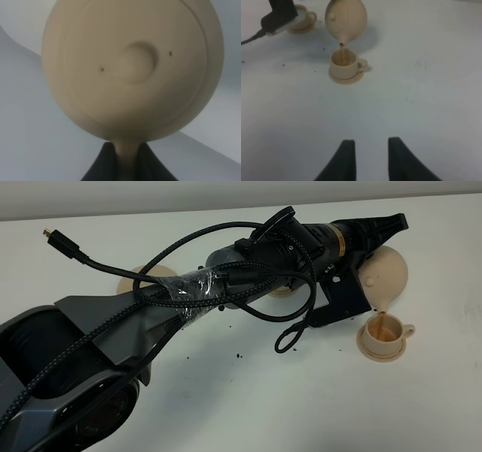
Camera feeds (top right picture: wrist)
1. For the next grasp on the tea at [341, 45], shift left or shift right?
left
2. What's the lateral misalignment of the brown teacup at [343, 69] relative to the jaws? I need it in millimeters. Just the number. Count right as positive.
-37
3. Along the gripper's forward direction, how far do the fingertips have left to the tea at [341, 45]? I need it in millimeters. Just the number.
341
